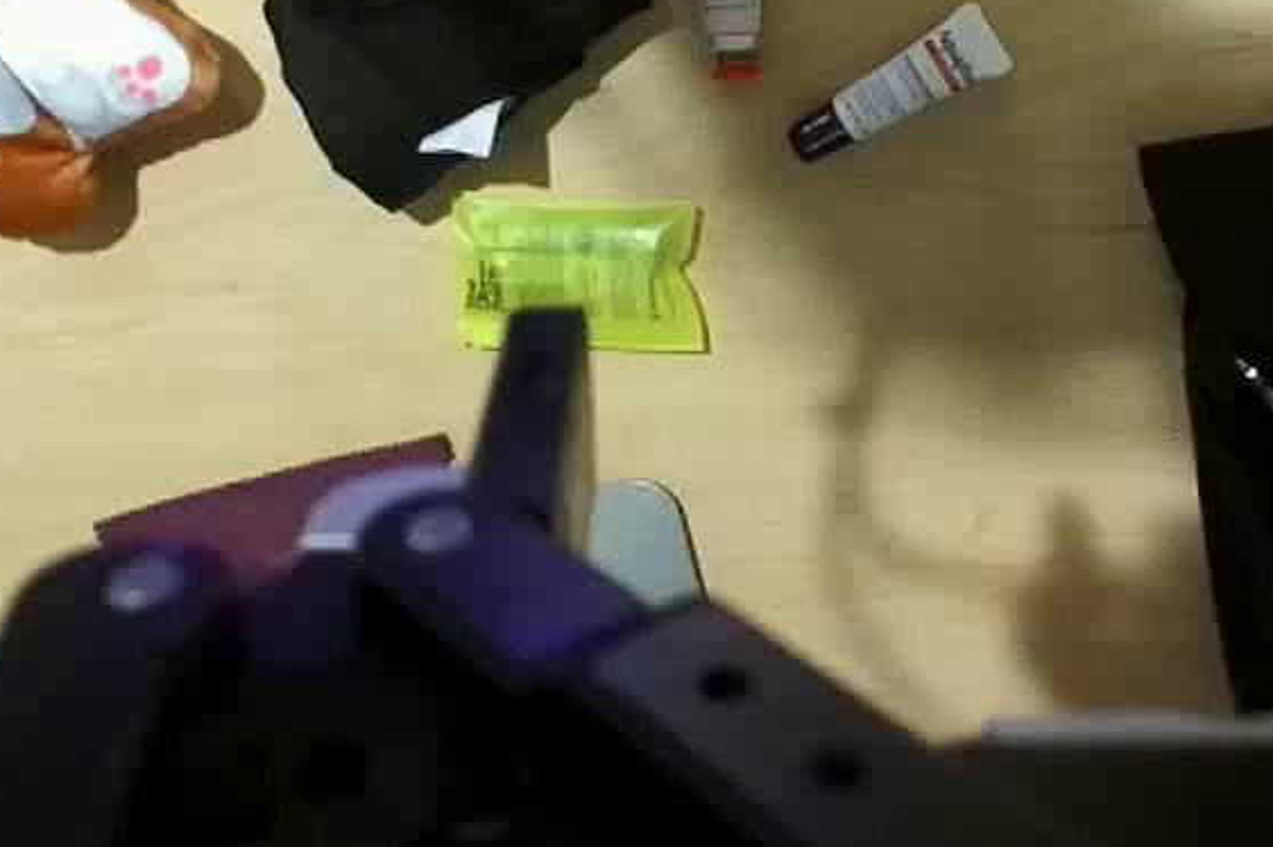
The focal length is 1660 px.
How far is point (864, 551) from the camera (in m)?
0.664
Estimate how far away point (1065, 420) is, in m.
0.636
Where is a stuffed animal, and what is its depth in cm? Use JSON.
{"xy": [37, 66], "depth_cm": 60.0}
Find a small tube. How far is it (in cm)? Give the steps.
Location: (954, 55)
Edges: (798, 154), (994, 34)
Size in pixels = √((994 − 798)² + (154 − 34)²) = 230 px
True size ≈ 8.3 cm
Distance = focal length × true size ÷ size in pixels = 1660 × 8.3 ÷ 230 = 59.9 cm
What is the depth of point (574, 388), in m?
0.139
